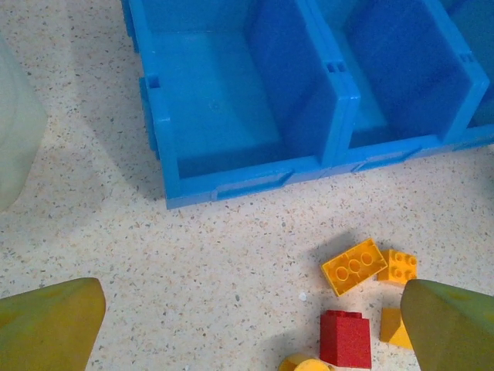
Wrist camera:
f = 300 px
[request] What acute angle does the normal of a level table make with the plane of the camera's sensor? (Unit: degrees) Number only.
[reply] 65
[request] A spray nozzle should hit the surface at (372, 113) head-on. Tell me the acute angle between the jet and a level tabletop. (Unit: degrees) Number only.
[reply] 88
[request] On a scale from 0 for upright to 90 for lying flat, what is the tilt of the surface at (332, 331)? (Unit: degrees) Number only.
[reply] 4
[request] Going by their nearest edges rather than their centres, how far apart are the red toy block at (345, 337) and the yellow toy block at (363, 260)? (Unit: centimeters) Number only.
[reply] 1.4
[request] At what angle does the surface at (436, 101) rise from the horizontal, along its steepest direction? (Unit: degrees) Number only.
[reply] 88
